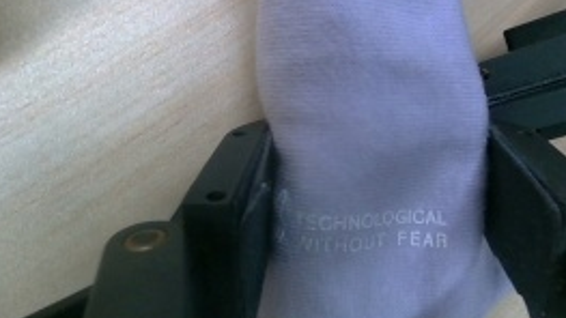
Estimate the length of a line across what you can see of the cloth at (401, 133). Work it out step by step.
Real size ≈ 3.8 cm
Endpoints: (271, 132), (484, 134)
Size in the image = √((484 - 271)² + (134 - 132)²) = 213 px
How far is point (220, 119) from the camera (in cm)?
10.5
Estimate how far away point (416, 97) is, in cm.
7.8
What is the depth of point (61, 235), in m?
0.091
